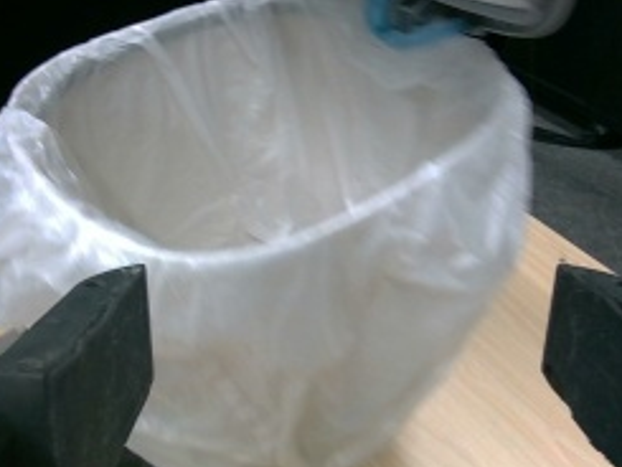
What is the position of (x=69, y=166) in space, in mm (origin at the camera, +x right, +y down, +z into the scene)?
(-103, -29, 234)

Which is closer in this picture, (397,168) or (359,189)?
(397,168)

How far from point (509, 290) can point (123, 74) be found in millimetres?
352

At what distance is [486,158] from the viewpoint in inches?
8.57

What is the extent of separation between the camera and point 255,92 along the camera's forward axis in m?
0.348

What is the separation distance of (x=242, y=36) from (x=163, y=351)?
7.87 inches

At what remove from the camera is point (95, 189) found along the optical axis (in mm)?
304

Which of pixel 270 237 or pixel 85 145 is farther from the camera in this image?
pixel 270 237

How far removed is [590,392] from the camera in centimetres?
8.3

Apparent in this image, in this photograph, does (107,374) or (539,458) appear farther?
(539,458)

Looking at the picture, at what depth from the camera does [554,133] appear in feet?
5.508

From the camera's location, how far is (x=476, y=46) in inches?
10.29

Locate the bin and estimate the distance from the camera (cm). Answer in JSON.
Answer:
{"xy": [270, 247], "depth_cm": 17.5}

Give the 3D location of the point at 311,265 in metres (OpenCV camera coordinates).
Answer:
(0.000, 0.011, 0.182)

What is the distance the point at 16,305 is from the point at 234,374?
0.275ft

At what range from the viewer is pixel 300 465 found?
267 mm

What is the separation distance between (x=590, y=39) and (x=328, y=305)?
165.0 cm

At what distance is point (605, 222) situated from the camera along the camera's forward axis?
4.728 feet
